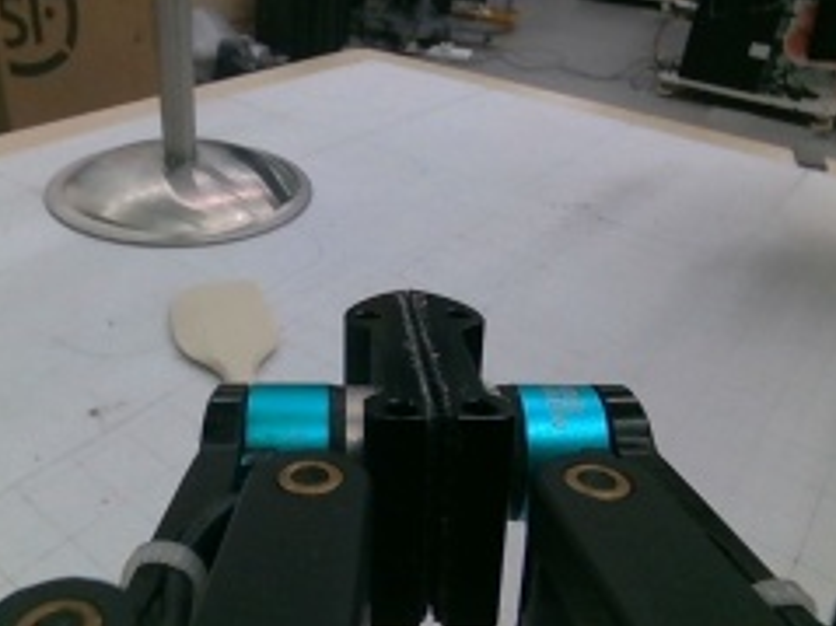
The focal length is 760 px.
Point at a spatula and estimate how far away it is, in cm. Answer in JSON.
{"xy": [222, 319], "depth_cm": 32.4}
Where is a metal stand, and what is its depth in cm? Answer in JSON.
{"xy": [176, 190], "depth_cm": 42.3}
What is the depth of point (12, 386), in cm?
27.9
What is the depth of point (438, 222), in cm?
42.3
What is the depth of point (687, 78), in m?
2.96
